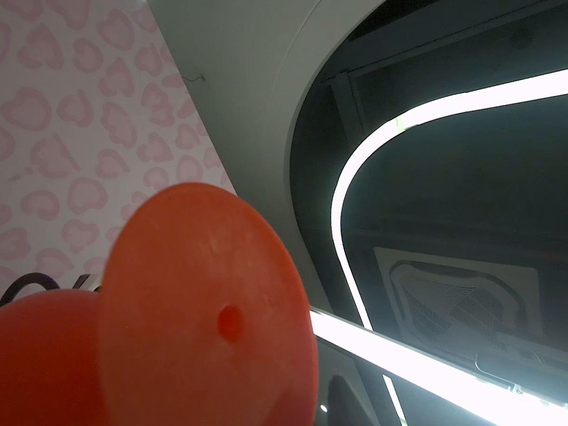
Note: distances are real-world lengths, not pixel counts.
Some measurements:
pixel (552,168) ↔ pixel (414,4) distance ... 1.1m
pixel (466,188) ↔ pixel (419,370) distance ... 1.6m
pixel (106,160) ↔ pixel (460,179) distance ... 2.0m
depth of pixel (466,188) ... 2.0m
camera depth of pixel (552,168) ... 1.7m
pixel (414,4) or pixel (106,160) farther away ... pixel (414,4)
